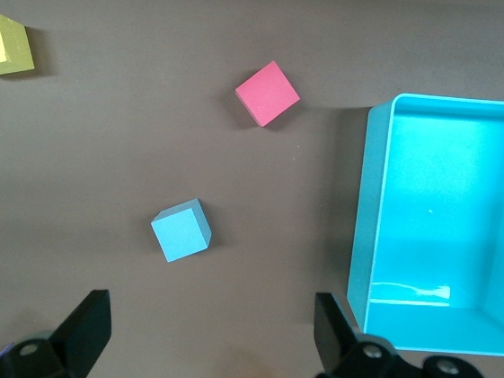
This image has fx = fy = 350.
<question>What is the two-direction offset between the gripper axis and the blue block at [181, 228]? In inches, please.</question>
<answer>left: 2.4 inches / down: 1.8 inches</answer>
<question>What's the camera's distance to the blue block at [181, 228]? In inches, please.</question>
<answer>approx. 18.0 inches</answer>
